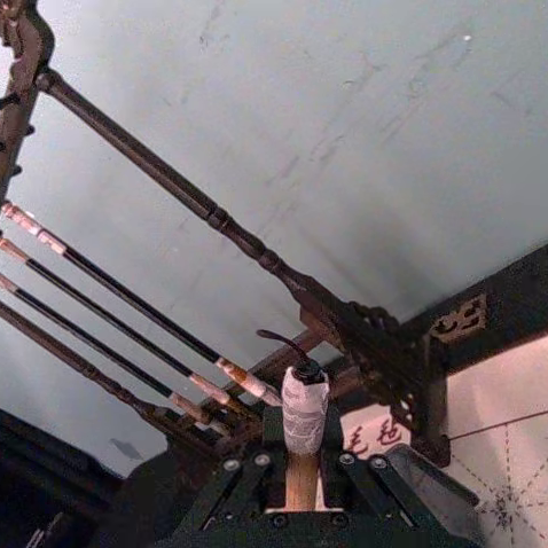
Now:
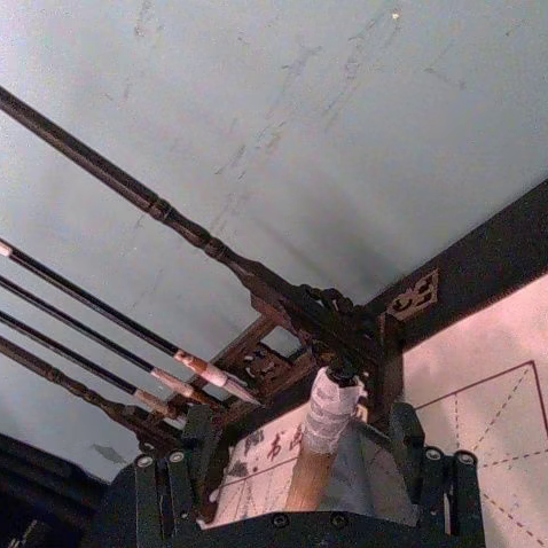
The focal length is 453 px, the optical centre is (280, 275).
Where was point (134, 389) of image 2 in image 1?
[170, 392]
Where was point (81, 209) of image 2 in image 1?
[127, 209]
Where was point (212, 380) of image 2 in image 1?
[251, 389]
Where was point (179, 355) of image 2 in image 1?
[220, 363]
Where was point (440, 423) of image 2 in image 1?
[488, 454]
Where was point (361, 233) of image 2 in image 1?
[408, 251]
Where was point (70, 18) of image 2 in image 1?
[137, 24]
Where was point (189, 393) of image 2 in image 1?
[226, 400]
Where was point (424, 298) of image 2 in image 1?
[471, 322]
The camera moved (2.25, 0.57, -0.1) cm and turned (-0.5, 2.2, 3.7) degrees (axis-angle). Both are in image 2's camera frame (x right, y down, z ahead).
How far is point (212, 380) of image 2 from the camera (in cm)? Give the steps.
In image 1: (251, 389)
Lens distortion: small
Without the rotation = (251, 389) rotated by (0.5, -2.2, -3.7) degrees = (241, 387)
Shift in x = 241 - 212 = 29 px
Pixels from centre = 241 - 280 = -39 px
Depth = (focal length * move right - pixels from centre * move ahead) / shift = (453 * 2.25 - (-39) * (-0.1)) / 29 = (1019.25 - 3.9) / 29 = 1015.35 / 29 = 35.0 cm
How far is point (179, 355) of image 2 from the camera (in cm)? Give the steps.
In image 1: (220, 363)
Lens distortion: small
Without the rotation = (220, 363) rotated by (0.5, -2.2, -3.7) degrees = (208, 364)
Shift in x = 208 - 179 = 29 px
Pixels from centre = 208 - 280 = -72 px
Depth = (focal length * move right - pixels from centre * move ahead) / shift = (453 * 2.25 - (-72) * (-0.1)) / 29 = (1019.25 - 7.2) / 29 = 1012.05 / 29 = 34.9 cm
